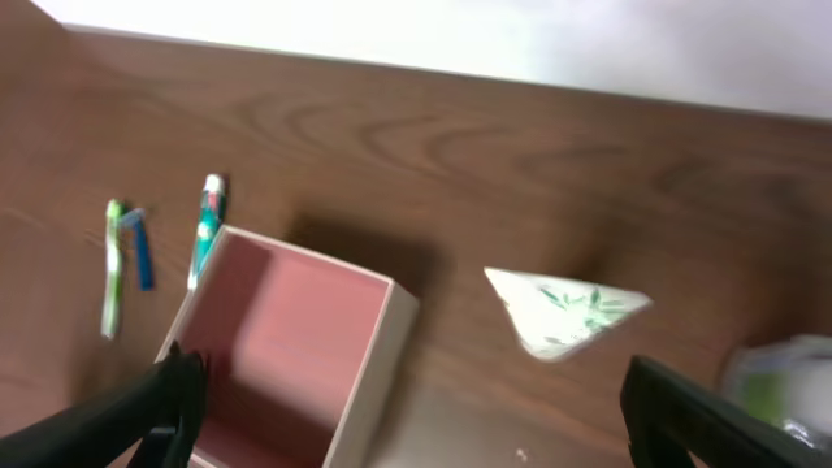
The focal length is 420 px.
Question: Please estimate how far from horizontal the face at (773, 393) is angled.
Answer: ~87°

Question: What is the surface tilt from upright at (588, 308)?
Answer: ~15°

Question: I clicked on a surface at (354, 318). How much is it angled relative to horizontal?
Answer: ~1°

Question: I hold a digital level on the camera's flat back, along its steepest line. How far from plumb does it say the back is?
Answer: ~66°

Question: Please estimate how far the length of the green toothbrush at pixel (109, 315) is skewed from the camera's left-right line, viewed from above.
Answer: ~80°

